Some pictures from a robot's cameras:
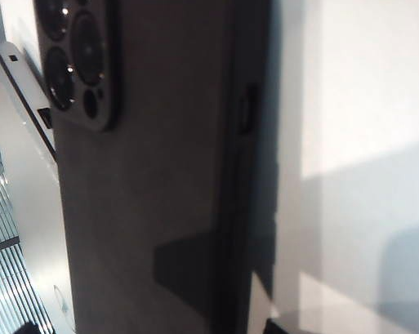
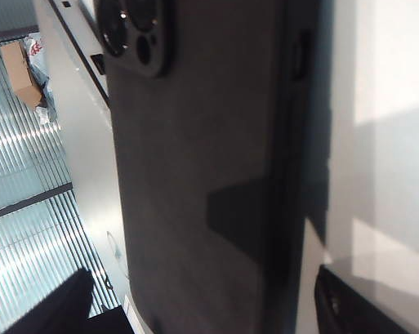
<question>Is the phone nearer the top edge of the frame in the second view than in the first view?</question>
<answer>yes</answer>
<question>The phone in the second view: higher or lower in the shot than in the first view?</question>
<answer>higher</answer>
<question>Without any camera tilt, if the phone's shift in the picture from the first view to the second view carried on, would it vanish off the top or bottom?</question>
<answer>top</answer>
